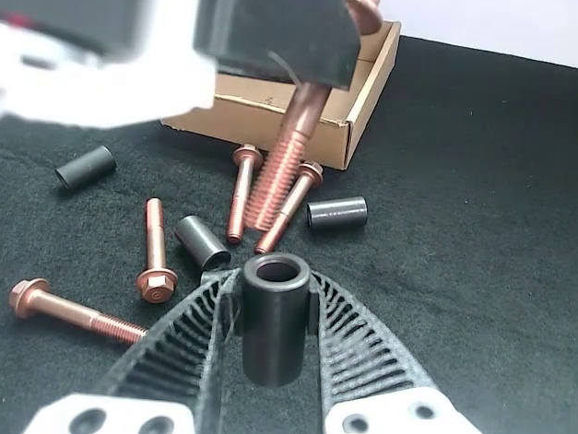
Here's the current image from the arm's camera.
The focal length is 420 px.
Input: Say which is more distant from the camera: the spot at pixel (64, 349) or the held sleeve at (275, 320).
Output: the spot at pixel (64, 349)
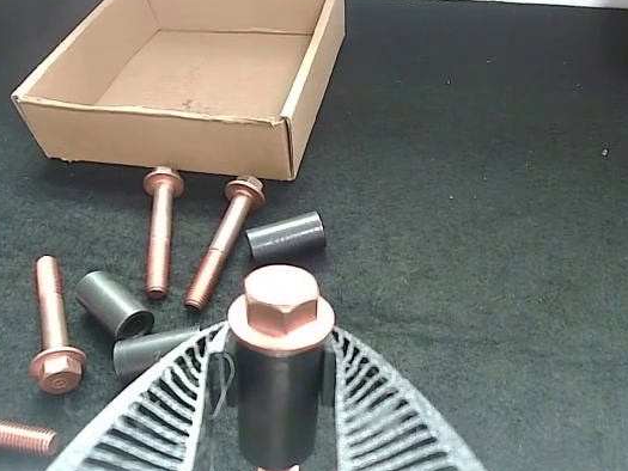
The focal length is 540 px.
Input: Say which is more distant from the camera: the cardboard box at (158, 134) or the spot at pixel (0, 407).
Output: the cardboard box at (158, 134)
